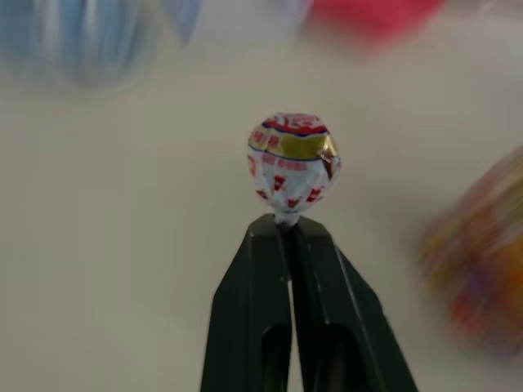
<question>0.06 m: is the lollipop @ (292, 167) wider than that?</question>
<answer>No.</answer>
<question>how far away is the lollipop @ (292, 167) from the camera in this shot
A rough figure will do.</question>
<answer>8 cm.</answer>
